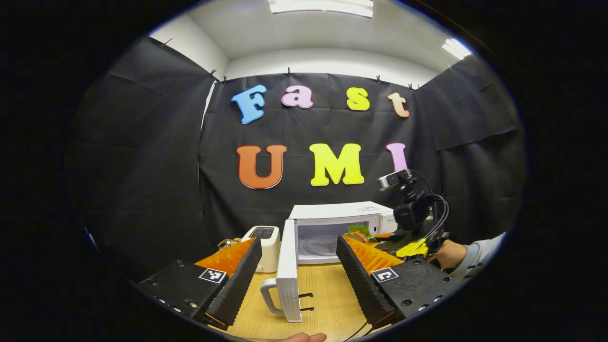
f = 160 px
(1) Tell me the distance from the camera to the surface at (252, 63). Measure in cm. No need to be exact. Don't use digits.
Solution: one hundred one centimetres
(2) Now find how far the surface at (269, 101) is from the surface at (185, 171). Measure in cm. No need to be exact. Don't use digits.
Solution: seventy-six centimetres
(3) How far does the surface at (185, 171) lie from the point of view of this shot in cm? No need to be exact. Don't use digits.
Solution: seventy centimetres
